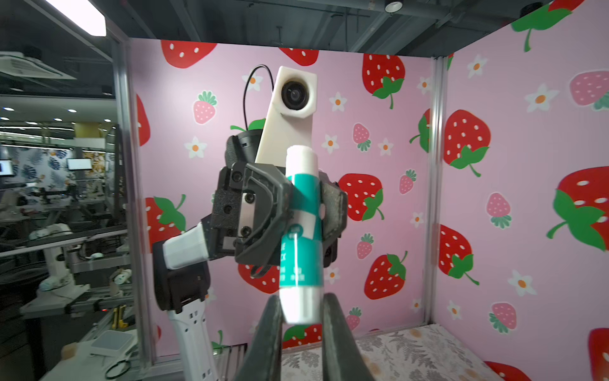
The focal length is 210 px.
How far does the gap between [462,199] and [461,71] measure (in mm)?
389

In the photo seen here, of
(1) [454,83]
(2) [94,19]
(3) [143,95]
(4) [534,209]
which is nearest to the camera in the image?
(2) [94,19]

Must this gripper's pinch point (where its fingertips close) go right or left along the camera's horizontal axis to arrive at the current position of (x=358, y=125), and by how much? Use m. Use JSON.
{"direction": "right", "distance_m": 0.196}

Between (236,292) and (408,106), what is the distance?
0.84 meters

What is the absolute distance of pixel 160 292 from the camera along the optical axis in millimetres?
398

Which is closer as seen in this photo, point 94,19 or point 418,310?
point 94,19

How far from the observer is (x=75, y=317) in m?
0.85

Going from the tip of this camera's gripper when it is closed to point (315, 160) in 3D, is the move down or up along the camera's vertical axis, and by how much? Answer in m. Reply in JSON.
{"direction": "up", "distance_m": 0.066}

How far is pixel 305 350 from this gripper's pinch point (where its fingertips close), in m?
0.75

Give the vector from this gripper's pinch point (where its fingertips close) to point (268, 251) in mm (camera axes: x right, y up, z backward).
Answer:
(-20, 14, -34)

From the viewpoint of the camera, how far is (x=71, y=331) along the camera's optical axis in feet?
2.57

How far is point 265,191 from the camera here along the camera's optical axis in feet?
0.50

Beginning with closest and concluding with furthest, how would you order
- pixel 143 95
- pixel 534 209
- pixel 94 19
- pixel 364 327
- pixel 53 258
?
1. pixel 94 19
2. pixel 534 209
3. pixel 143 95
4. pixel 364 327
5. pixel 53 258

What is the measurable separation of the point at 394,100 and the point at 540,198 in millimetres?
462

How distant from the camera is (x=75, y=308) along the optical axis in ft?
2.87

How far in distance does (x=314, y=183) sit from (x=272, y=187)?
0.03 meters

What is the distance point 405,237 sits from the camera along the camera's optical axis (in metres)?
0.81

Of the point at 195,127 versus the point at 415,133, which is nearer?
the point at 195,127

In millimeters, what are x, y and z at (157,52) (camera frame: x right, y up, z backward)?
(-402, 352, -594)

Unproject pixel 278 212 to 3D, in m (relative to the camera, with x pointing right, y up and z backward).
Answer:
(-0.011, -0.012, -0.107)

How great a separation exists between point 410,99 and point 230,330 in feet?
3.18

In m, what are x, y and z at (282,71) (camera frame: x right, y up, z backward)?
(-0.015, 0.085, -0.169)

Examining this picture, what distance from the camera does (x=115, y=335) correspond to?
0.72m

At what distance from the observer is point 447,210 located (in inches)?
29.97

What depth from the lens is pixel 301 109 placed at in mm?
177

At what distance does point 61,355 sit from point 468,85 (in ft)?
5.02

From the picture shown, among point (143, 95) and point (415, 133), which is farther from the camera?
point (415, 133)
